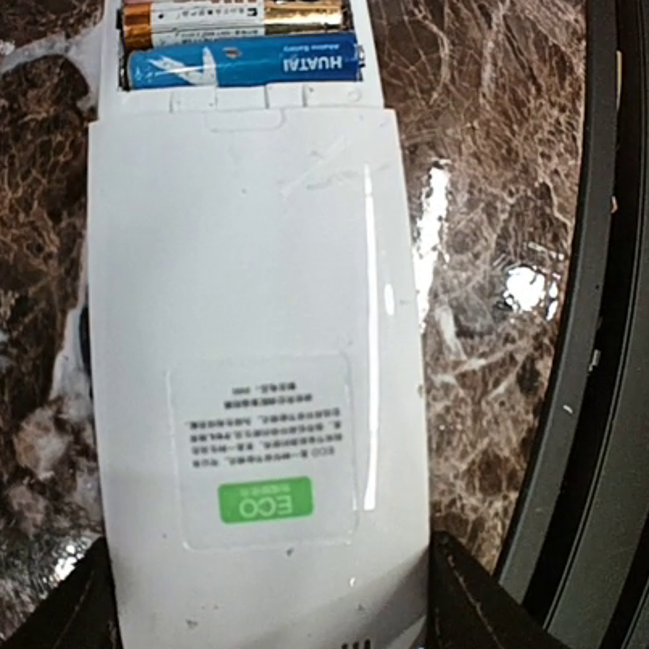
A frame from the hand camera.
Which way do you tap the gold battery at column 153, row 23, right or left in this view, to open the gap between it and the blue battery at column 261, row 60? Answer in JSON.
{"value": "left"}

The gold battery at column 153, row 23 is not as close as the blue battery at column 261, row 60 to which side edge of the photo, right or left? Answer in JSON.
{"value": "right"}

